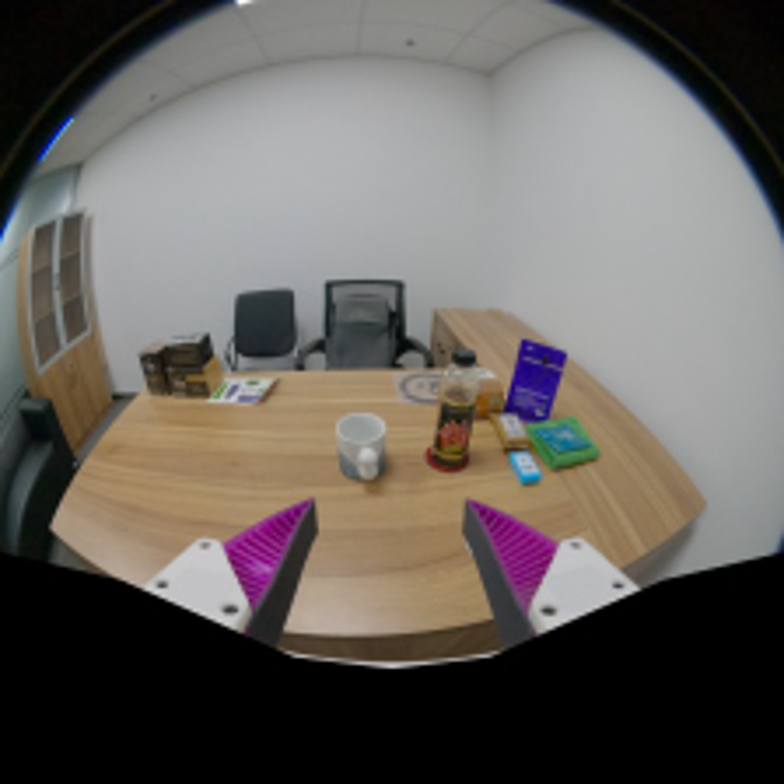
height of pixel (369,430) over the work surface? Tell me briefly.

Pixel (369,430) is 0.062 m above the work surface.

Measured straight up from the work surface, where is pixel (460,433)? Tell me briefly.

Relative to the work surface, the height of pixel (460,433) is 0.091 m.

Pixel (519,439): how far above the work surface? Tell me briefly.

Pixel (519,439) is 0.027 m above the work surface.

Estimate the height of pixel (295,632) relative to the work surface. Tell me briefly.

Relative to the work surface, the height of pixel (295,632) is 0.000 m.

